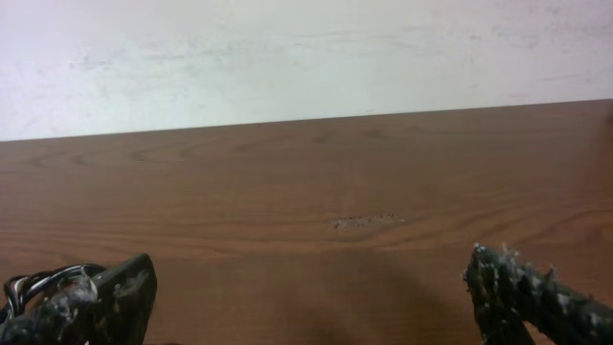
Measured in 3D, the distance from the spot at column 126, row 118 to the spot at column 162, row 130 is 7.1 centimetres.
Measured in 3D, the distance from the spot at column 285, row 202 to the spot at column 555, row 24 is 53.0 centimetres.
Measured in 3D, the distance from the spot at column 54, row 28 to the spot at column 195, row 107 is 26.7 centimetres.
